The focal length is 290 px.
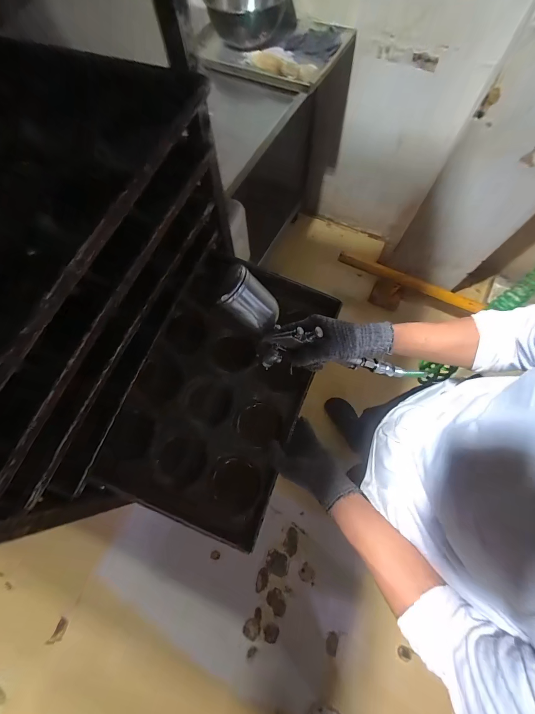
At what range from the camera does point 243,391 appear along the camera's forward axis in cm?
61.4

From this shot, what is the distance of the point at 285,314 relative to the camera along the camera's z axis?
2.180ft

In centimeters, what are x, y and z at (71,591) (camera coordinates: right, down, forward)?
(-82.5, 97.5, 125.1)

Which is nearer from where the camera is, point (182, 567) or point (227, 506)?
point (227, 506)

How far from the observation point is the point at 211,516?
0.535 metres

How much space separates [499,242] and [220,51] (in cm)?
136.0

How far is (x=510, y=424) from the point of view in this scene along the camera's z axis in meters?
0.259

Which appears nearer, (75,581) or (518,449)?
(518,449)

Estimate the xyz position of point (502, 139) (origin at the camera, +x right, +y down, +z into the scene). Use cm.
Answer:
(72.0, -67.3, 86.1)

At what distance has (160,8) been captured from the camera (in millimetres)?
293

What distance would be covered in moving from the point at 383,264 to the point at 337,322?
1191 mm

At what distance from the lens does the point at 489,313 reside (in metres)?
0.412

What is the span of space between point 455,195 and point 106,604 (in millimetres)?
2168

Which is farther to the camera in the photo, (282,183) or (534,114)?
(282,183)

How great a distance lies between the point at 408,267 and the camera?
1.387m

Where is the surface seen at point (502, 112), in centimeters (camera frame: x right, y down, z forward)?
(66.9, -70.3, 79.4)

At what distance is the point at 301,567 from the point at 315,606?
0.526ft

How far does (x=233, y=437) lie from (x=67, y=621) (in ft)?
4.393

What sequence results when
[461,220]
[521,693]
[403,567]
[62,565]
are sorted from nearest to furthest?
[521,693] → [403,567] → [461,220] → [62,565]

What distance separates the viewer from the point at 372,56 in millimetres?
1072

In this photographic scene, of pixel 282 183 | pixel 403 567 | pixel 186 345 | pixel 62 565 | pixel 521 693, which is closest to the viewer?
pixel 521 693

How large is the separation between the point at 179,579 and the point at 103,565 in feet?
1.106

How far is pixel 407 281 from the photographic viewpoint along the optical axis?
1.434 meters
